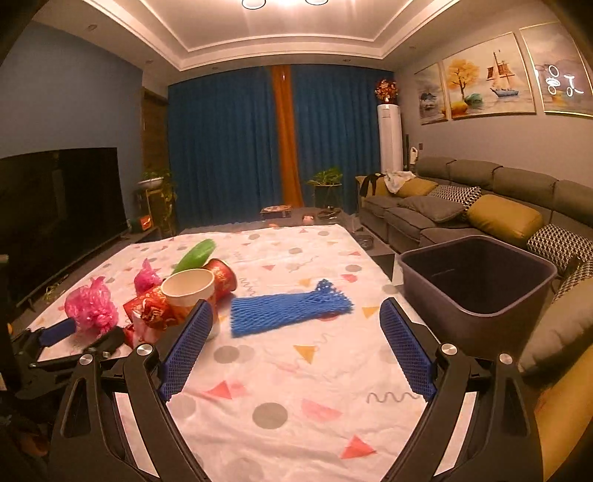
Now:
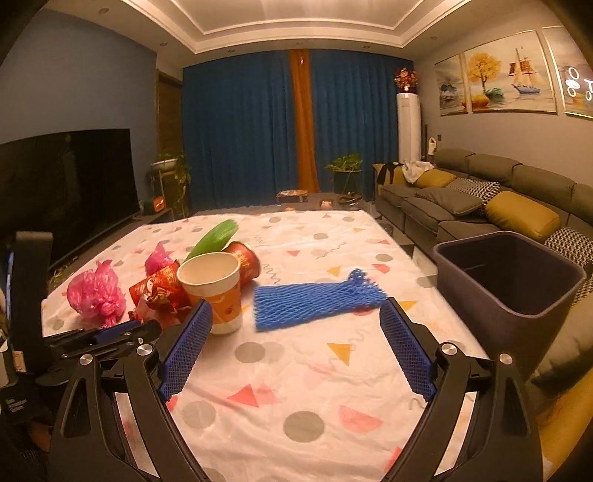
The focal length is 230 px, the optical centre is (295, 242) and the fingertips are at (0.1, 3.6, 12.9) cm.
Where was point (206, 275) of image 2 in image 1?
[186, 289]
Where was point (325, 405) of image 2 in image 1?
[289, 398]
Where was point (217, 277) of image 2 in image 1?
[196, 291]
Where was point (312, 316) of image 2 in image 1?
[281, 322]
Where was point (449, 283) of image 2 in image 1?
[412, 289]
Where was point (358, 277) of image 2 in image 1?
[325, 287]
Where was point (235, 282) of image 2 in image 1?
[210, 294]
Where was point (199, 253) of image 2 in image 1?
[181, 269]
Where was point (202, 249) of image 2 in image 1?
[184, 266]
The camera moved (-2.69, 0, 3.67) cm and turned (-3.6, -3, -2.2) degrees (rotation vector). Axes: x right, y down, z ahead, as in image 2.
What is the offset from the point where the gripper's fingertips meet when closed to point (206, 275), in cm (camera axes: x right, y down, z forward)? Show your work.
In image 1: (186, 289)
Lens distortion: small
Corrected for the turn = (186, 289) rotated by (3.6, 3, 2.2) degrees = (200, 269)
Disparity in x = 200 - 206 = -6 px, too small to triangulate
Depth ≈ 25.1 cm
Right of the camera ≈ -10.3 cm
Down from the camera ≈ 3.8 cm
Offset = (right, down, depth) - fingertips = (-10.3, 3.8, 25.1) - (0.1, 3.6, 12.9) = (-10.4, 0.2, 12.2) cm
Between the fingers? no
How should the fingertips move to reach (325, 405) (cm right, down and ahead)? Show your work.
In image 1: (289, 398)
Lens distortion: too large to triangulate
Depth ≈ 16.0 cm
Right of the camera ≈ 2.6 cm
Down from the camera ≈ 13.9 cm
Offset = (right, down, depth) - fingertips = (2.6, 13.9, 16.0) - (0.1, 3.6, 12.9) = (2.5, 10.3, 3.1) cm
Between the fingers? no
